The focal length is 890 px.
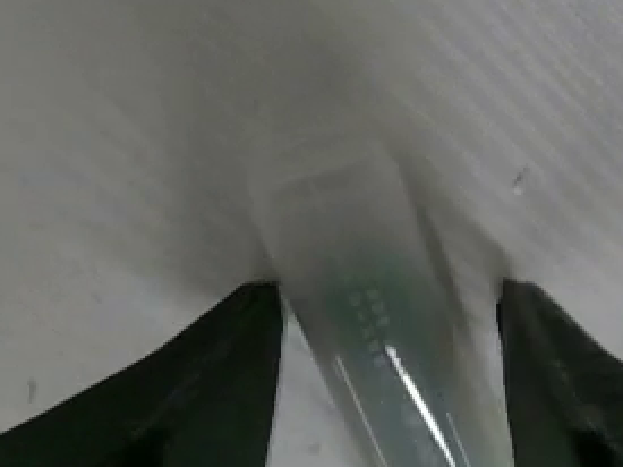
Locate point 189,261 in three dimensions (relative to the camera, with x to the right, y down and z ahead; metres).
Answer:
(-0.020, 0.005, 0.150)

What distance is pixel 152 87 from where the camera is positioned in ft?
0.444

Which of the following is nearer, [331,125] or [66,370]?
[331,125]

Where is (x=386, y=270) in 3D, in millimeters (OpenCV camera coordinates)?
(13, 6, 149)

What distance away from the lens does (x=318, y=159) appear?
0.458 feet

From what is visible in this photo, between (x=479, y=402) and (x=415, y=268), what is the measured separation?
0.030m

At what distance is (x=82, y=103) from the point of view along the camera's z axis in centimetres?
13.7

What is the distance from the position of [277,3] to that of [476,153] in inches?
1.51

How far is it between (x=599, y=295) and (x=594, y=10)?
51mm

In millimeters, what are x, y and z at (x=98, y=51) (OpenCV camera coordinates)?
(-31, -27, 133)

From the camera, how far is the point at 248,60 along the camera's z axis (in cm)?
13.3

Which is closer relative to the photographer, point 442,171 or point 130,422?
point 130,422

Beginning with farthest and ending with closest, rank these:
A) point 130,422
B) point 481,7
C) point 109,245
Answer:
point 109,245 → point 481,7 → point 130,422

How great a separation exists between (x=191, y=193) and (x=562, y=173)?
0.195 ft

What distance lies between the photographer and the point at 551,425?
83 millimetres

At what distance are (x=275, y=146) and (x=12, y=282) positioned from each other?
0.050m

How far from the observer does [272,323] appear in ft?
0.402

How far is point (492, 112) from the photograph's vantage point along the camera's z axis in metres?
0.134

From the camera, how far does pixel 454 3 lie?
0.127 m

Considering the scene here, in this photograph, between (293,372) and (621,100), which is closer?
(621,100)

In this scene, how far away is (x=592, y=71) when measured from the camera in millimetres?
130

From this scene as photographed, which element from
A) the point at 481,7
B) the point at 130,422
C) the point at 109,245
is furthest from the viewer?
the point at 109,245
